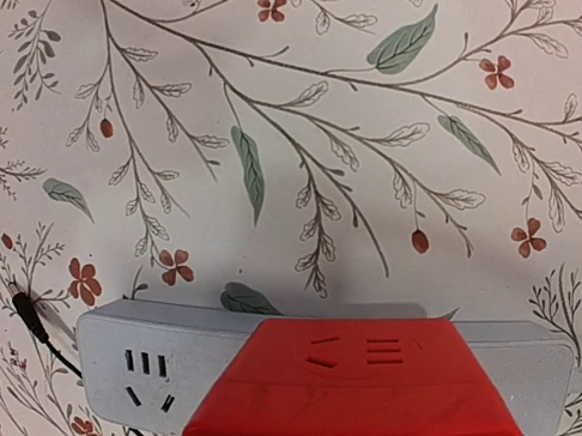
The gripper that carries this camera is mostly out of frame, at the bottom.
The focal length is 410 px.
Question: Is the grey power strip within 4 centimetres of the gripper's line of approach?
Answer: nope

Question: Give me the side offset to the red plug, measured from the fingertips. In centimetres, please. Leave out the unit. Use signs: + is right.
Answer: -0.4

Question: How far ahead, along the approach direction, is the grey power strip from the gripper fingers, in centimetres? Leave out the unit.
Answer: 2.6

Question: Checking: how far is the red plug from my camera right now, in centimetres? Leave out the unit.
Answer: 6.5

